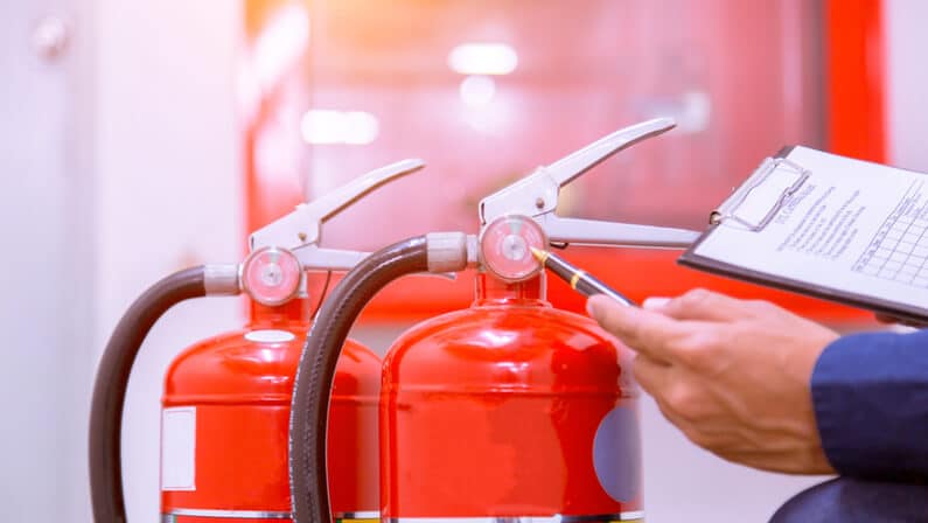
<question>Checking: how far is the metal squeeze lever at [541, 218] from the pen at [578, 277]? Report lengths in centimeters. Round it. Just the number.</question>
<answer>7</answer>
<question>How far from the camera would you say the metal squeeze lever at [541, 218] is? Report lengths in centimeters. Round it. Just the number.</question>
<answer>88</answer>
<question>Estimate how far from the lens the round sticker on tank at [619, 454] is. Report lengths in centimeters. Round it. Just the number.</question>
<answer>86</answer>
<question>Could you estimate how far pixel [888, 204] is from the camera? Report lengths in centimeters. Round it. Just the number.</question>
<answer>83</answer>
<question>Less than 50 cm between the lens and the pen at [578, 277]?</question>
<answer>no</answer>
<question>Need depth of pixel [213, 450] from the camera. Report lengths in centimeters. Round it. Just the number.</question>
<answer>93</answer>
<question>Does pixel [406, 260] fall at a range of less than 35 cm from the camera?</question>
<answer>no</answer>
<question>At what distance from the camera does pixel [456, 363] appear? Report lengths in centimeters. Round it. Just the number.</question>
<answer>84</answer>
